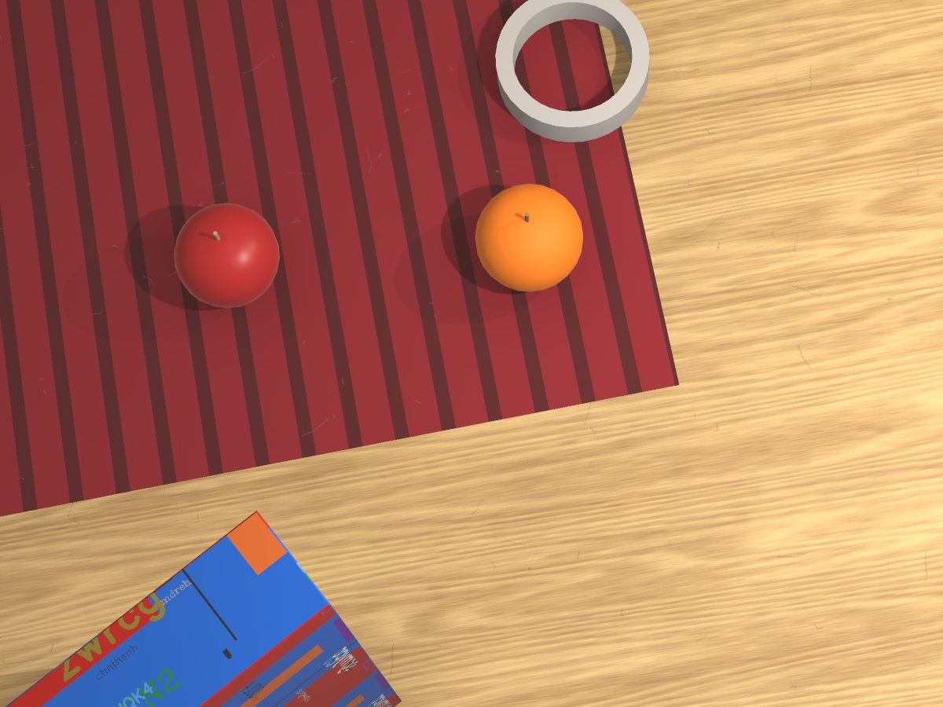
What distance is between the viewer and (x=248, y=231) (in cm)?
124.1

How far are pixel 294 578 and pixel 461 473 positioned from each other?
13.99 inches

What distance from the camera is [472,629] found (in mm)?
1217

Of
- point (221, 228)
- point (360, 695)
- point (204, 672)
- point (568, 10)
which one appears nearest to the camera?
point (204, 672)

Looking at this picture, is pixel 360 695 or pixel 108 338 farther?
pixel 108 338

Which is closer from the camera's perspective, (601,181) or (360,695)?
(360,695)

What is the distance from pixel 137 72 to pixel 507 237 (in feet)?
0.948

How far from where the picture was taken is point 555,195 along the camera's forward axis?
1.240 meters

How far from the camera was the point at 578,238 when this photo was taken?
4.068 ft

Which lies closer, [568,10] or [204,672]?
[204,672]

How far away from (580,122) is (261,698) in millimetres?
481

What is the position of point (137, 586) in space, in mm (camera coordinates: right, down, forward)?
(-203, 141, 1237)

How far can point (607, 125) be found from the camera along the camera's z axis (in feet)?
4.233

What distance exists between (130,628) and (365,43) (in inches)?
21.64

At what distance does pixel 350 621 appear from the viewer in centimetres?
122.3

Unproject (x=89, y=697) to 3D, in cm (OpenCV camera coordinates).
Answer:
(-16.7, 15.0, 88.9)

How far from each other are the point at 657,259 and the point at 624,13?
0.528ft

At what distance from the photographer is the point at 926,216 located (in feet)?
4.183

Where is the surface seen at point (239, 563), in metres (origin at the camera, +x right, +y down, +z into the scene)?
(-0.103, 0.093, 0.902)

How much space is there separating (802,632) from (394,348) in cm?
30.4

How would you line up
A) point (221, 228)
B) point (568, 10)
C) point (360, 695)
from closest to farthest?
point (360, 695), point (221, 228), point (568, 10)

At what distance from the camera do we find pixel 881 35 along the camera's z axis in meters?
1.313

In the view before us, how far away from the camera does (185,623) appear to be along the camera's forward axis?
0.896 m
